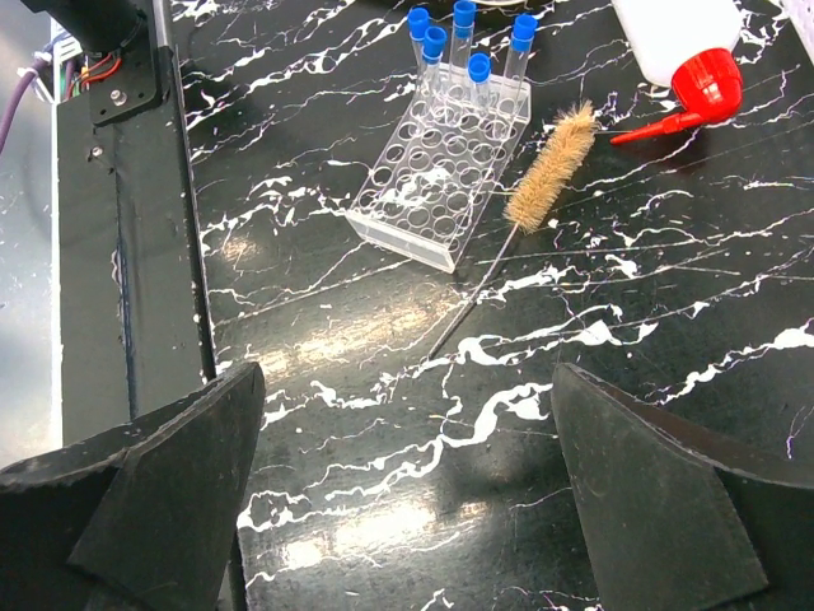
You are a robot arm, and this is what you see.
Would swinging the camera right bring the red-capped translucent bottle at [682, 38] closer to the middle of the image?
Yes.
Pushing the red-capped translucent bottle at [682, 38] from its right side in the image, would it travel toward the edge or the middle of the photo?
The middle.
